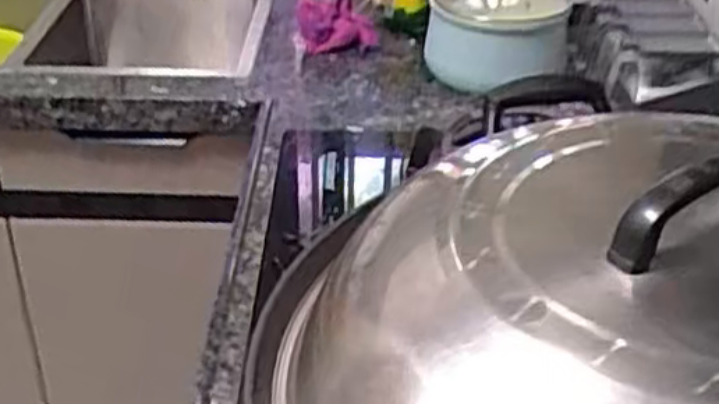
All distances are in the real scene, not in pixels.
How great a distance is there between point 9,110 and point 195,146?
0.256 metres

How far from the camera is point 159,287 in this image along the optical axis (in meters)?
1.437

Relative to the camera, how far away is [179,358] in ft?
5.019

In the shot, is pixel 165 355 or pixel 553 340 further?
pixel 165 355

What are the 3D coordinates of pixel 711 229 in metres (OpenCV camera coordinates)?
(0.176, 0.013, 0.475)

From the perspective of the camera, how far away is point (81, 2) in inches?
63.64

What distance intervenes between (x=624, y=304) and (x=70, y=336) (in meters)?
1.237

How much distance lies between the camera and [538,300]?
17.15 inches

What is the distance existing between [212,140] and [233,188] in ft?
0.236

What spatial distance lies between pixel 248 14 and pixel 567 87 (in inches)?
36.47

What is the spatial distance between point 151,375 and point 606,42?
891mm

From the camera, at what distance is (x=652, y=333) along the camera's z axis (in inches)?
16.37

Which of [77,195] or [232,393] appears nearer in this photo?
[232,393]

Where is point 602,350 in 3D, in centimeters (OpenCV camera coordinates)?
(10.5, 6.4, 41.0)

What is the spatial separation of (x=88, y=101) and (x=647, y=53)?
0.721 metres

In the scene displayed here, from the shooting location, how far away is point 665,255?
46.0cm

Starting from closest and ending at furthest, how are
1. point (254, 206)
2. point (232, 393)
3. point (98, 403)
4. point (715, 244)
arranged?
point (715, 244)
point (232, 393)
point (254, 206)
point (98, 403)

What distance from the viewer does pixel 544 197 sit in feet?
1.782

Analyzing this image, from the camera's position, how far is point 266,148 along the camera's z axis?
3.631 feet

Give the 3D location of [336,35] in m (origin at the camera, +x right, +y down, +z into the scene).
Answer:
(-0.036, -0.262, 1.476)

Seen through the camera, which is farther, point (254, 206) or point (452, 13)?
point (452, 13)

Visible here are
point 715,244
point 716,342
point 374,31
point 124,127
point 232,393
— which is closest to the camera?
point 716,342

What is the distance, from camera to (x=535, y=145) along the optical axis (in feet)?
1.880
